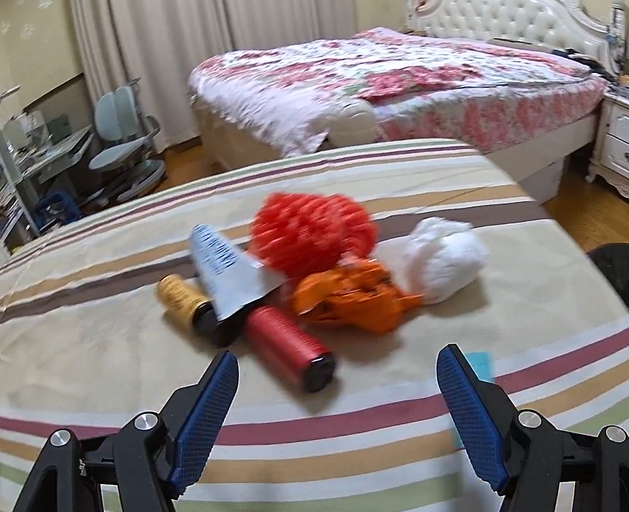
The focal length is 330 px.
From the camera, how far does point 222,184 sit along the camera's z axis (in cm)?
36.7

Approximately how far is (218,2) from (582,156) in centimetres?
284.5

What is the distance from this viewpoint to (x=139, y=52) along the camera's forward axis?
1949 millimetres

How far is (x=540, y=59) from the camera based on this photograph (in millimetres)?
1073

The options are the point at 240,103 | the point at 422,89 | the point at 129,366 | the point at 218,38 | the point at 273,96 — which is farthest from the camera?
the point at 218,38

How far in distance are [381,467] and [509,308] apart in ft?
0.387

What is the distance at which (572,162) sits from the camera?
1.458 meters

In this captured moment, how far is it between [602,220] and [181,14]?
3.093 meters

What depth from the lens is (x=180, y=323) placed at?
8.13 inches

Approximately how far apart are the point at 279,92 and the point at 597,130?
5.502 ft

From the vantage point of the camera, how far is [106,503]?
110mm

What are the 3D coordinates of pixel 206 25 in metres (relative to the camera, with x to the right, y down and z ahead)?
(-0.907, -1.861, 2.081)

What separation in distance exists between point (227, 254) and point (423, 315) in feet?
0.414

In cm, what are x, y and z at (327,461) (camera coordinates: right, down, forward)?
(0.4, 9.0, 12.5)

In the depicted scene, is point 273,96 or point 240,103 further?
point 240,103

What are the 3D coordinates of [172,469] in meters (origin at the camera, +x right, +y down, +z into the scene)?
(-0.035, 0.050, 0.061)

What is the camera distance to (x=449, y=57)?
3.478 ft

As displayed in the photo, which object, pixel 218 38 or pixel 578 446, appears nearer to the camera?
pixel 578 446

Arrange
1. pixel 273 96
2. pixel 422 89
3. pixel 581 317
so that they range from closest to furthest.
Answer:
pixel 581 317 → pixel 422 89 → pixel 273 96

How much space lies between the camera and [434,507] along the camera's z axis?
9.8cm

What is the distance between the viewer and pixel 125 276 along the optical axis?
0.866 feet

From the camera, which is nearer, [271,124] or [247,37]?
[271,124]

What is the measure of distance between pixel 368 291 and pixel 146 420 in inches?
4.73
